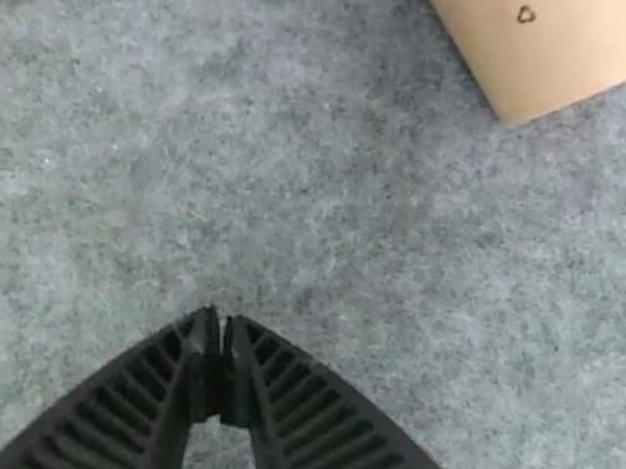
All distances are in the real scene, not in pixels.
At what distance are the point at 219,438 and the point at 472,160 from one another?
0.292ft

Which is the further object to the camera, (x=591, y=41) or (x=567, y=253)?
(x=567, y=253)

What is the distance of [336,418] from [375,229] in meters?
0.070

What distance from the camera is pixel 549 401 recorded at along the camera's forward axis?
0.171 meters

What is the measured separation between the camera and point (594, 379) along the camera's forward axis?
0.576 feet

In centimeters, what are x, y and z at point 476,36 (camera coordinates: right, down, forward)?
(3.4, -4.2, 15.1)

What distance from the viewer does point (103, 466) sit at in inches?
3.53

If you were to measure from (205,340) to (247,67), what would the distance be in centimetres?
7.2

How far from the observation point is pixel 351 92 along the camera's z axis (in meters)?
0.170

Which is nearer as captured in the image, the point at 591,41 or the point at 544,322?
the point at 591,41

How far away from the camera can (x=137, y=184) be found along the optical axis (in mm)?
153

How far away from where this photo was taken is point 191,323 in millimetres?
126

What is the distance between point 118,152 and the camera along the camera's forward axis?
15.3 cm

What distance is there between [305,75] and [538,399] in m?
0.093

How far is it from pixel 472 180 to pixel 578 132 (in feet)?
0.108

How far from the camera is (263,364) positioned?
0.122 m

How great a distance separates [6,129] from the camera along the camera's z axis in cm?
14.7

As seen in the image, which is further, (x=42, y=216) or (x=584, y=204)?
(x=584, y=204)

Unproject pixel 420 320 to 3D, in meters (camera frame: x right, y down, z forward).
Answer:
(0.025, 0.020, 0.166)

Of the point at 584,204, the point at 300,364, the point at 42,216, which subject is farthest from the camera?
the point at 584,204

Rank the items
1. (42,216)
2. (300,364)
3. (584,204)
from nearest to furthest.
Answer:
(300,364), (42,216), (584,204)

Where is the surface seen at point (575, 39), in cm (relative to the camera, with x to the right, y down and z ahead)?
(4.9, -3.7, 13.7)

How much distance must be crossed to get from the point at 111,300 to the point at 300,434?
65mm
